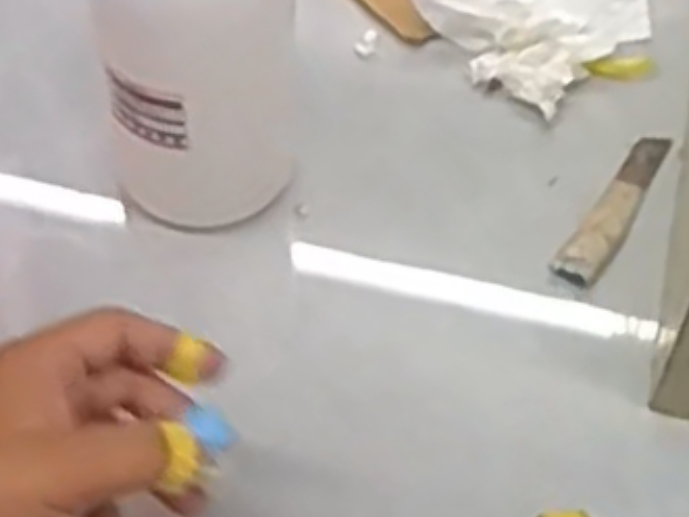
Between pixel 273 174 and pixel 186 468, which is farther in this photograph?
pixel 273 174

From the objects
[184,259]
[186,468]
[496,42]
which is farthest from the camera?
[496,42]

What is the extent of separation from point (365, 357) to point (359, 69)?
7.14 inches

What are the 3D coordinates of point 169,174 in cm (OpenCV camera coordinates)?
(-8.8, -4.3, 70.1)

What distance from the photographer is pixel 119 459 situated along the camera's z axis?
48.3 centimetres

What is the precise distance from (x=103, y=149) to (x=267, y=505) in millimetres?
207

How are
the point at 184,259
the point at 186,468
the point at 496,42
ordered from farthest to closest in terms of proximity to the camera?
1. the point at 496,42
2. the point at 184,259
3. the point at 186,468

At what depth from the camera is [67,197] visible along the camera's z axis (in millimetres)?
695

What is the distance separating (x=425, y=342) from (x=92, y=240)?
0.172m

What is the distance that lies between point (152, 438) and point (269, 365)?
17.2cm

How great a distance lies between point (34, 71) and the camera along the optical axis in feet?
2.445

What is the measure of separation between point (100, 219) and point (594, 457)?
0.269 meters

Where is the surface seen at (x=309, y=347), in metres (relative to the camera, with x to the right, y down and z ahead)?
(-0.017, 0.043, 0.665)

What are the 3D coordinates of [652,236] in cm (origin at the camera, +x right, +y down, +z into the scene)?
(16.1, -1.1, 70.5)

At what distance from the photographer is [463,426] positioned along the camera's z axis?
2.100ft

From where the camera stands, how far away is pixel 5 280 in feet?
2.229

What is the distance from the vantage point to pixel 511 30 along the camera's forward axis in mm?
762

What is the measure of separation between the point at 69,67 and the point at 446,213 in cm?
21.7

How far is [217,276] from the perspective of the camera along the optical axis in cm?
68.1

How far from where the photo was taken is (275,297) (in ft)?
2.226

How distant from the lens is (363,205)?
0.709 meters

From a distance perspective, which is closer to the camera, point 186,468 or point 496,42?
point 186,468
